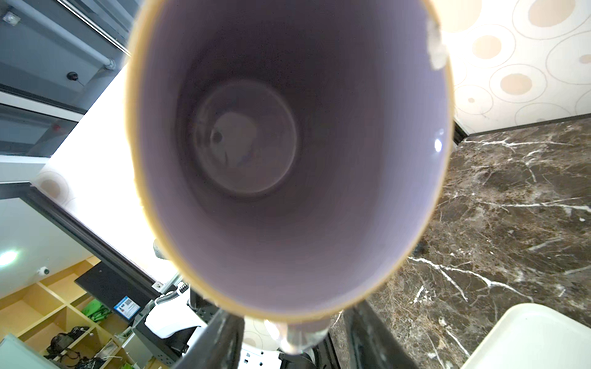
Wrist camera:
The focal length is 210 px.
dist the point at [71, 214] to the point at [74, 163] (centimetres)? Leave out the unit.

14.7

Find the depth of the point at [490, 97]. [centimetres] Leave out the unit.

55.3

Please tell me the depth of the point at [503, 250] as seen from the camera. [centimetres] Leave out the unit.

37.1

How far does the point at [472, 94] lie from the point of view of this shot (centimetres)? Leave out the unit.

58.5

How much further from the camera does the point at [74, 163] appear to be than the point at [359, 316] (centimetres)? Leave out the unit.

54.9

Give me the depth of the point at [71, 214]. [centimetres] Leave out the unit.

63.4

